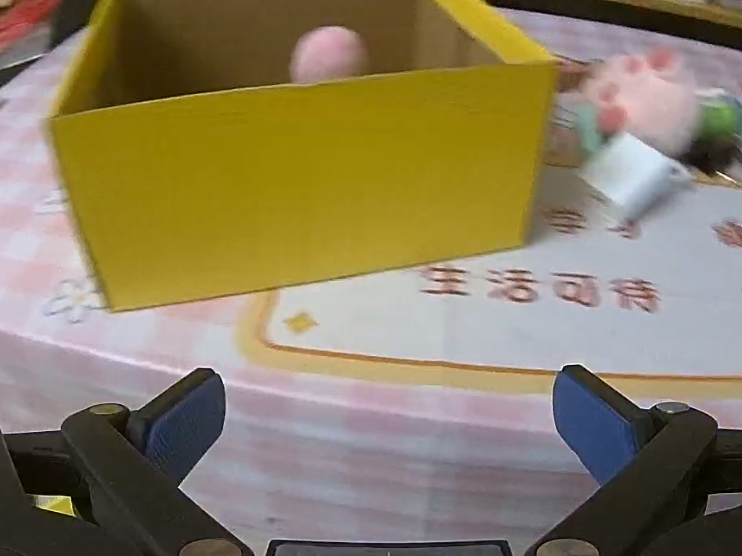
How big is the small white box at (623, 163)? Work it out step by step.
Actual size ~ 5.0 cm
Endpoints: (607, 142), (655, 203)
Size in pixels = sqrt((655 - 607)**2 + (203 - 142)**2) = 78 px
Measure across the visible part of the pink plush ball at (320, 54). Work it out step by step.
Actual size ~ 5.1 cm
Endpoints: (290, 59), (366, 48)
Size in pixels = sqrt((366 - 290)**2 + (59 - 48)**2) = 77 px
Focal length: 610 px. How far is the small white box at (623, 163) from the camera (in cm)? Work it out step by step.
Distance from the camera = focal length * actual size / size in pixels = 610 * 5.0 / 78 = 39.1 cm
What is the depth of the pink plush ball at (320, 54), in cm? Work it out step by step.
Distance from the camera = focal length * actual size / size in pixels = 610 * 5.1 / 77 = 40.4 cm
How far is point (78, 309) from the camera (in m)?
0.299
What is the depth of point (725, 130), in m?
0.435
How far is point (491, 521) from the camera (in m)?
0.287
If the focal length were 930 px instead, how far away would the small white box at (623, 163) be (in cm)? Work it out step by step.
Distance from the camera = focal length * actual size / size in pixels = 930 * 5.0 / 78 = 59.6 cm
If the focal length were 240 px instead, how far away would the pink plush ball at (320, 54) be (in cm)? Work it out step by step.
Distance from the camera = focal length * actual size / size in pixels = 240 * 5.1 / 77 = 15.9 cm
